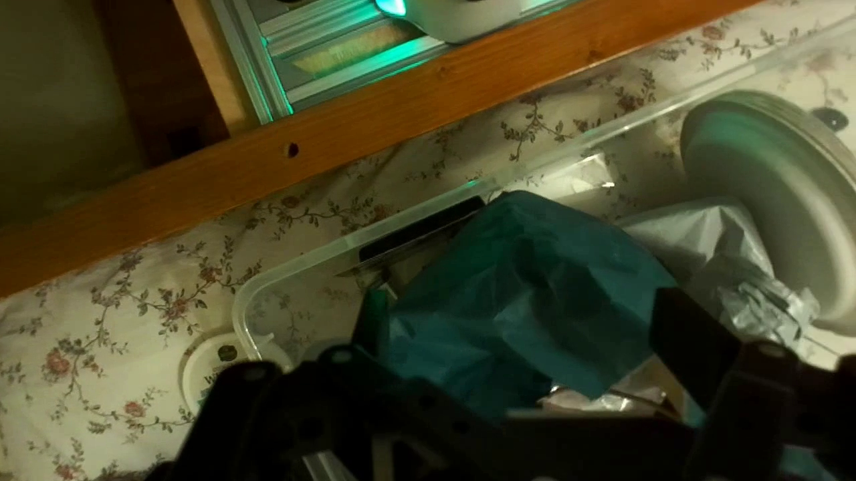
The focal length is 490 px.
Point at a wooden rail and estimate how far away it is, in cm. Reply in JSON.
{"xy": [374, 113], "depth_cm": 48.8}
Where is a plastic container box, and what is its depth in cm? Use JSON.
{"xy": [328, 249], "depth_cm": 36.3}
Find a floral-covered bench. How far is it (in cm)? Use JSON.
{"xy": [99, 401], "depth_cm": 65.3}
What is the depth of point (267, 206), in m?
0.639
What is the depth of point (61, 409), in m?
0.657
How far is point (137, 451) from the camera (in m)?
0.658
